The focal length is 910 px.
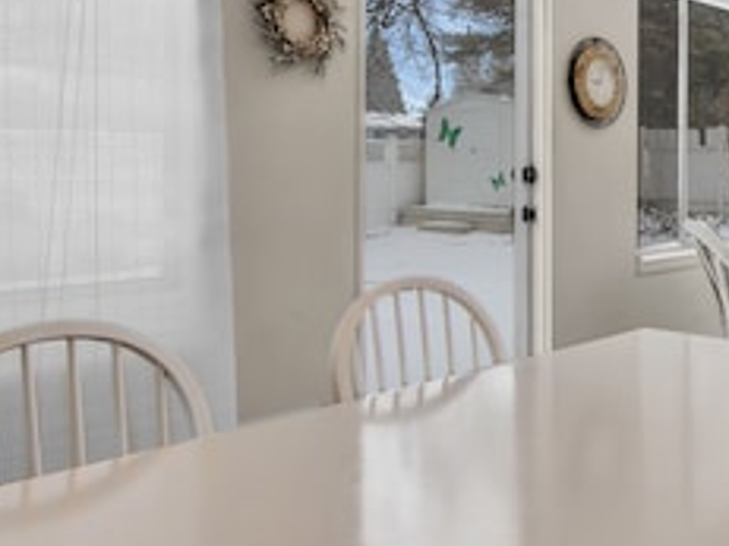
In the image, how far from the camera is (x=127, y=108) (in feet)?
7.75

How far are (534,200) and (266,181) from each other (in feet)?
3.81

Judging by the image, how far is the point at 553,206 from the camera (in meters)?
3.45

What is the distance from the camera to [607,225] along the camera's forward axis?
365cm

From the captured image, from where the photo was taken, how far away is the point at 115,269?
236 centimetres

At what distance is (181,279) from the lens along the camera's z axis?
246 centimetres

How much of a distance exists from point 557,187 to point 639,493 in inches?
97.8

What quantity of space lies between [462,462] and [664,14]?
11.2ft

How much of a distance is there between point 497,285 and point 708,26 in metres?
1.96

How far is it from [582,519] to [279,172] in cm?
186

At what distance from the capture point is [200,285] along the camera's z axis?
2.49m

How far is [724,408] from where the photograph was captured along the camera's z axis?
55.0 inches

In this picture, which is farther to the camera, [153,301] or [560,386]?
[153,301]

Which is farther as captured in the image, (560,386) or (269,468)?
(560,386)

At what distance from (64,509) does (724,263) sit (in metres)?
2.67

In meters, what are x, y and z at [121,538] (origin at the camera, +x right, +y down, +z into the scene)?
(-0.24, 0.28, 1.11)

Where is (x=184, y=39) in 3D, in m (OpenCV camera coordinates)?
(-0.42, -0.59, 2.44)

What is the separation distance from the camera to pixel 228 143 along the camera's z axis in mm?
2606

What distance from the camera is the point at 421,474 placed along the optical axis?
48.0 inches

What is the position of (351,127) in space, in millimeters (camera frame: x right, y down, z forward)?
(-19, -448, 2860)

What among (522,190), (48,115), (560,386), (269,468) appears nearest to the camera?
(269,468)

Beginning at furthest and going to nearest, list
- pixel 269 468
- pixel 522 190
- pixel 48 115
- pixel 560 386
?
pixel 522 190, pixel 48 115, pixel 560 386, pixel 269 468

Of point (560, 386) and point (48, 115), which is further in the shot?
point (48, 115)
